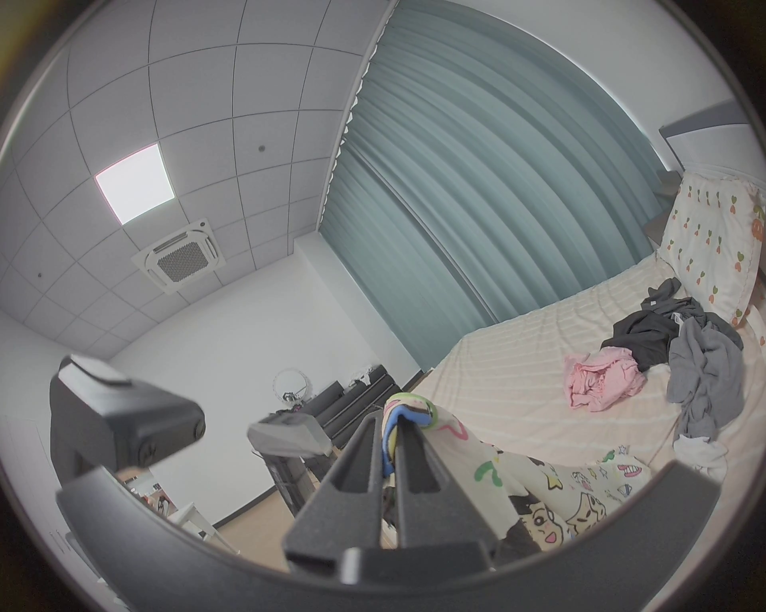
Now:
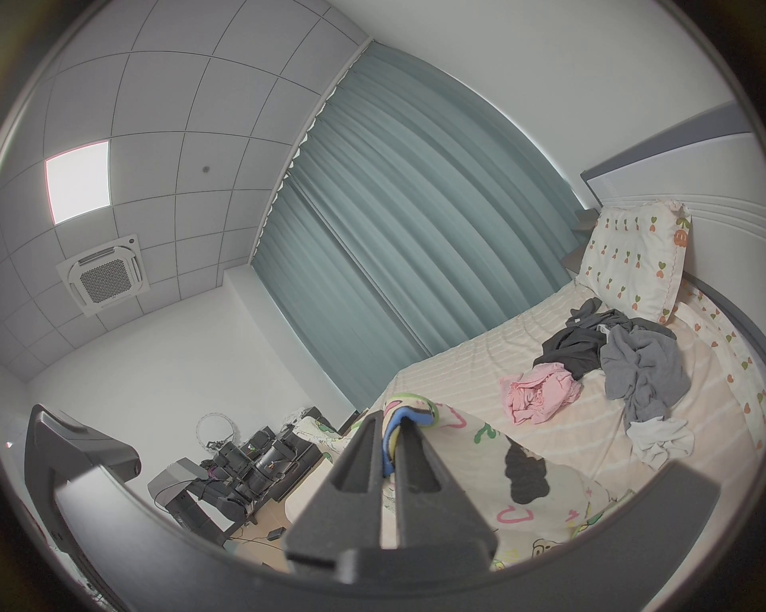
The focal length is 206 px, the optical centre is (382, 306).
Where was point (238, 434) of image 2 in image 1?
[311, 387]
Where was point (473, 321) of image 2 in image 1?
[544, 287]
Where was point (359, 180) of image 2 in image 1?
[418, 137]
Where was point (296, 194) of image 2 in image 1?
[355, 159]
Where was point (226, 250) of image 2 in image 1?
[294, 220]
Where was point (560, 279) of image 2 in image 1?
[641, 249]
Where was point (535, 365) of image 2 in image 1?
[603, 347]
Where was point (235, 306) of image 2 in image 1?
[307, 271]
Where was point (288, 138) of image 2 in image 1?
[338, 103]
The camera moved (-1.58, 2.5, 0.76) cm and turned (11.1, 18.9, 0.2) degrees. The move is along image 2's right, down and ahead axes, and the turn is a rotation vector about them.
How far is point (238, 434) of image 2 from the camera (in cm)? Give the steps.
Same point in image 1: (311, 387)
Lens distortion: too large to triangulate
Depth ≈ 200.1 cm
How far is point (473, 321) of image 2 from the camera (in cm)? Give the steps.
Same point in image 1: (544, 287)
Lens distortion: too large to triangulate
Depth ≈ 158.8 cm
